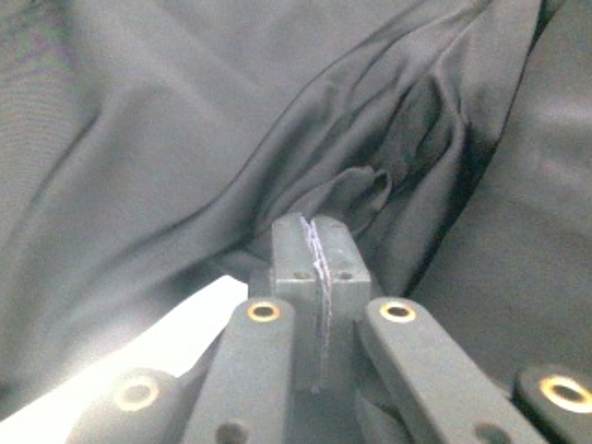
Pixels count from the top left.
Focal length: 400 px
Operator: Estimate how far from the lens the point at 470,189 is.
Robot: It's about 137 millimeters away.
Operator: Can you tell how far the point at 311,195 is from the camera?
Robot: That's 123 millimeters.
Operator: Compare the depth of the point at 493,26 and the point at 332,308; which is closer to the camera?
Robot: The point at 332,308 is nearer.
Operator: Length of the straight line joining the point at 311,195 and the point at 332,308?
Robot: Looks like 51 millimeters.
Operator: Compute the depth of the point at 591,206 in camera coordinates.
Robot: Its depth is about 113 millimeters.
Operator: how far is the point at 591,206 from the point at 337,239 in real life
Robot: Around 74 millimeters.
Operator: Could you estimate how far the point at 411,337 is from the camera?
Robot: Around 66 millimeters.
